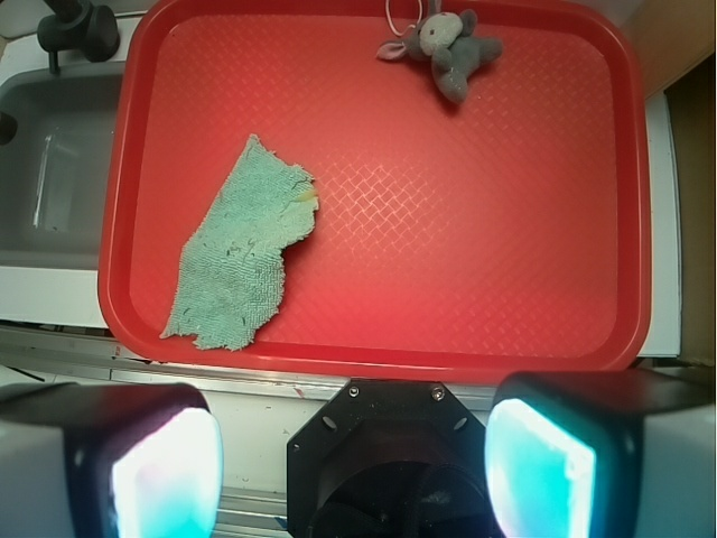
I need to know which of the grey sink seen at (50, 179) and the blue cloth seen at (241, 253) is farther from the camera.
The grey sink.
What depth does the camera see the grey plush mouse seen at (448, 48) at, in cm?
26.3 centimeters.
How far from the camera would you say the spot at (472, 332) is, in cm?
27.1 centimeters.
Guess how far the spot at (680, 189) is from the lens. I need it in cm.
27.4 centimeters.
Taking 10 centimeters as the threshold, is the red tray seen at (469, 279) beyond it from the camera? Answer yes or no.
Yes.
